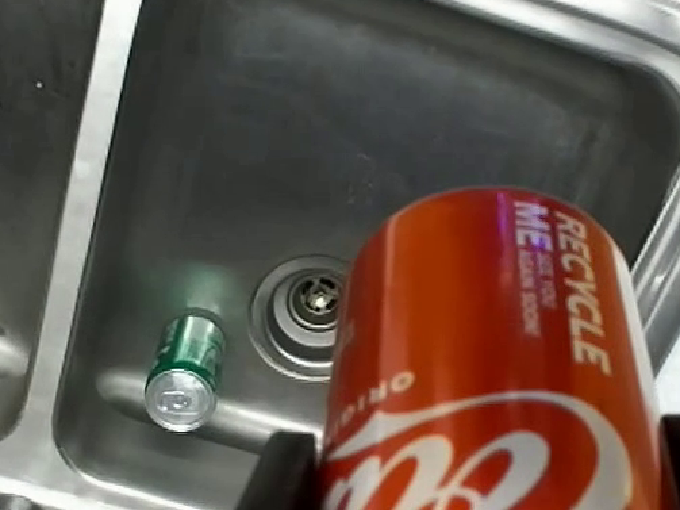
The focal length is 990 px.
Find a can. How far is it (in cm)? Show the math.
Location: (481, 432)
Edge pixels: (323, 436), (660, 436)
Span in the image = 660 - 323 = 337 px
Real span ≈ 5.1 cm
Depth = focal length · real span / span in the image = 990 · 5.1 / 337 = 15.0 cm
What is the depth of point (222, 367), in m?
0.851
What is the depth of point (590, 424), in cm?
13.9
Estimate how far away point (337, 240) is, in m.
0.804
